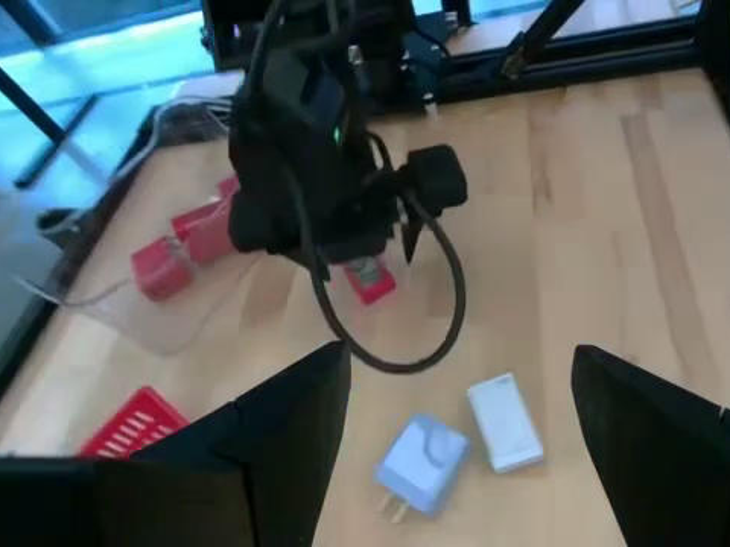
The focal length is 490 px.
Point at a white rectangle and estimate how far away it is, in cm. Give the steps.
Pixel: (504, 421)
Endpoints: (489, 378), (520, 467)
Span in the image = sqrt((520 - 489)**2 + (467 - 378)**2) = 94 px
Real span ~ 6.5 cm
Distance from the camera = focal length * real span / span in the image = 490 * 6.5 / 94 = 33.9 cm
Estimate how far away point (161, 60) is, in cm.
303.6
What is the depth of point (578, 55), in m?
0.580
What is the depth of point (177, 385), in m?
0.447
